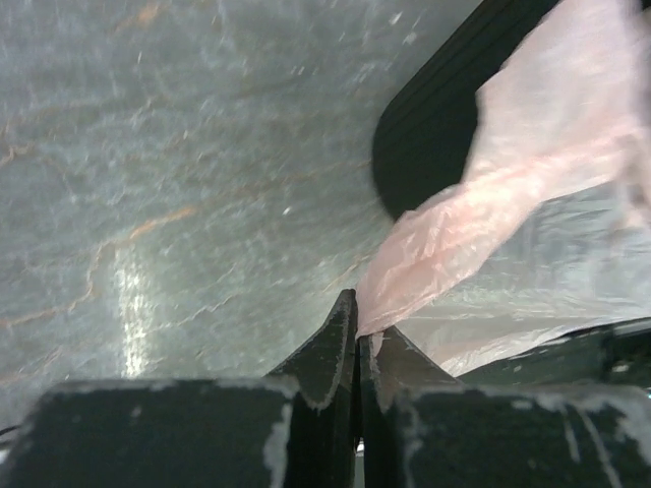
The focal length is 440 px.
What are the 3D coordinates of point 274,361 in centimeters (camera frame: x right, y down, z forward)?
(-4.5, 10.6, 40.1)

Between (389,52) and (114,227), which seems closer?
(114,227)

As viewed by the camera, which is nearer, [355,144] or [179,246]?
[179,246]

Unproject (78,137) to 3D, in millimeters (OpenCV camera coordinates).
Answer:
(-195, -84, 366)

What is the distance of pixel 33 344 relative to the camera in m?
0.355

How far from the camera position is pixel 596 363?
495 mm

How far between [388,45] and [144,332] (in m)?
0.350

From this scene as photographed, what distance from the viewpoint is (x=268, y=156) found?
1.324 feet

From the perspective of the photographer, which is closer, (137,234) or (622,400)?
(622,400)

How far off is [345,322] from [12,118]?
0.364 m

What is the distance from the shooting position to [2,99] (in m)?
0.354

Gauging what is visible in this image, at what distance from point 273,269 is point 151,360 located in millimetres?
124

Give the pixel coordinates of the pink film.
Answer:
(527, 193)

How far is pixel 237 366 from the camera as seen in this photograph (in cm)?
39.2

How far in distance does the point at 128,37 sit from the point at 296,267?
23.8 centimetres

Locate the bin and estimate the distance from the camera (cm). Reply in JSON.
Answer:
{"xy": [426, 132], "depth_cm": 30.4}

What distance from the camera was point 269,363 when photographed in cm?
39.9

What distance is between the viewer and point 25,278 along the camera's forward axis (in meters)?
0.355

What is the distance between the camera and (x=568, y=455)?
28 mm
